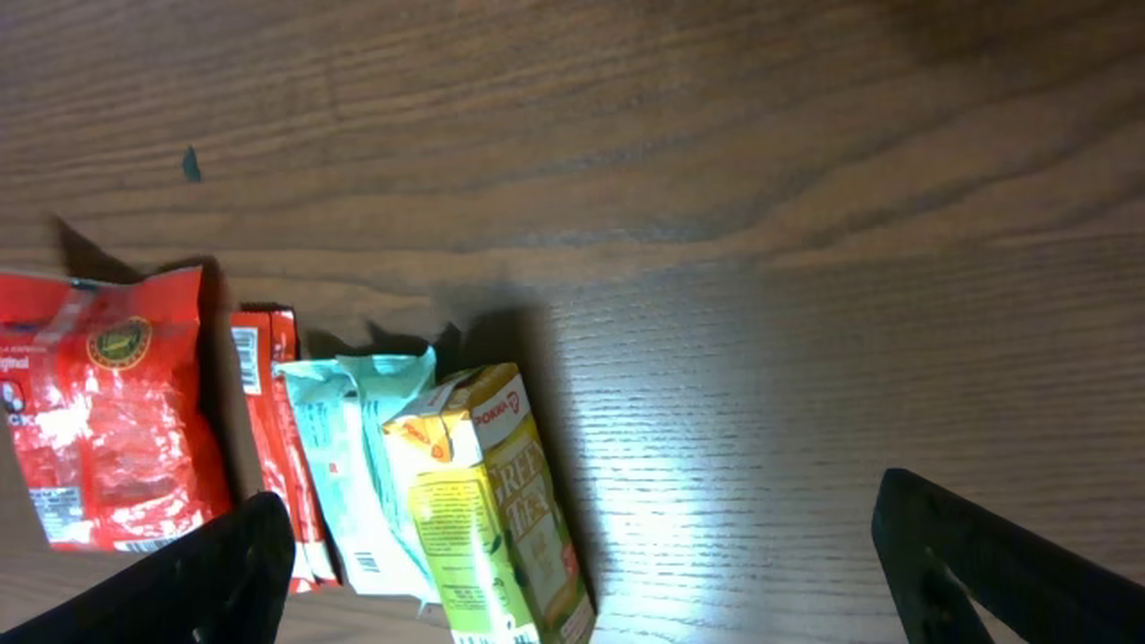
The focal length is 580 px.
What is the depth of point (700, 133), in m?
0.214
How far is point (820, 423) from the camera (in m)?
0.227
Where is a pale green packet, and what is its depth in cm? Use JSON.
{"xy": [335, 385], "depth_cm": 25.9}
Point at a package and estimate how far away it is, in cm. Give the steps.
Location: (117, 448)
Edges: (94, 284), (129, 550)
Apparent span = sqrt((129 - 94)^2 + (550 - 284)^2) = 268 px
Physical span ≈ 13.6 cm
Distance from the camera = focal length * physical span / apparent span = 580 * 13.6 / 268 = 29.4 cm
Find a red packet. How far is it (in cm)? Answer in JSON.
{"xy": [263, 331], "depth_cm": 28.1}
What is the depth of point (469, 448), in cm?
20.8
